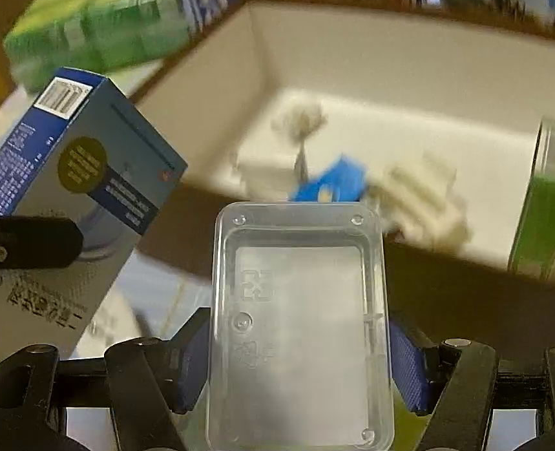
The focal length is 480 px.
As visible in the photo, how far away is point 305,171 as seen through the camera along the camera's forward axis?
0.404 meters

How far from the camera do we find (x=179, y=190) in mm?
278

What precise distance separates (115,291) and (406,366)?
12.66 inches

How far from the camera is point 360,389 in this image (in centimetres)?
11.8

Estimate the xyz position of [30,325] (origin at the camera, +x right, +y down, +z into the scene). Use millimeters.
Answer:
(-95, 39, 166)

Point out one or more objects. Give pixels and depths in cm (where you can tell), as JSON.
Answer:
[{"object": "brown box", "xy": [431, 288], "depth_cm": 23.5}, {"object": "clear plastic tray", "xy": [300, 327]}]

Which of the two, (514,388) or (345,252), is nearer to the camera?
(514,388)

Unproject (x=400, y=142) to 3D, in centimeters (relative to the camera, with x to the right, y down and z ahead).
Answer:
(11.3, -7.6, 43.3)

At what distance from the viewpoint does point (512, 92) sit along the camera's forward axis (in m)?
0.379

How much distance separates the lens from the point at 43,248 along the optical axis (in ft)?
0.502

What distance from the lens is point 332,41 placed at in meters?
0.435

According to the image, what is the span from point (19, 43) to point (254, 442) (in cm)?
63.4

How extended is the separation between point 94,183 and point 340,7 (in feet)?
1.037

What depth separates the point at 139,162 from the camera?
189mm

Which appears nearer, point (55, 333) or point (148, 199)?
point (55, 333)

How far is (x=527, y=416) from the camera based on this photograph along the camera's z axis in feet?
0.786

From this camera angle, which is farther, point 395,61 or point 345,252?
point 395,61

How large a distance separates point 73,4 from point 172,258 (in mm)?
442
